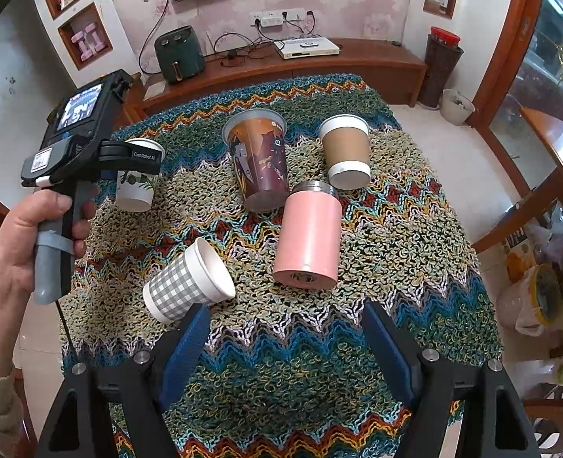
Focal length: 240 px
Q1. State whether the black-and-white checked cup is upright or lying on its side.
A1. The checked cup is lying on its side.

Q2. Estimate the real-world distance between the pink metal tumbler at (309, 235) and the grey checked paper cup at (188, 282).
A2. I'd say 12.2 cm.

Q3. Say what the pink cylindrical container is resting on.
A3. The pink container is on a multicoloured zigzag-patterned cloth.

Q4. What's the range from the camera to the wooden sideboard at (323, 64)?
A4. The wooden sideboard at (323, 64) sits about 107.8 cm away.

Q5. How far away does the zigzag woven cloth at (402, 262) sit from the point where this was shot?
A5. Approximately 26.9 cm.

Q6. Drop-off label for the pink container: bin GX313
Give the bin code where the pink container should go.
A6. The pink container should go to bin GX313.

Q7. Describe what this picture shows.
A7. Several cups and a pink container sit on a colourful patterned cloth, with black gripper fingers at the bottom, a hand holding a black device on the left, and a wooden bench against the wall behind.

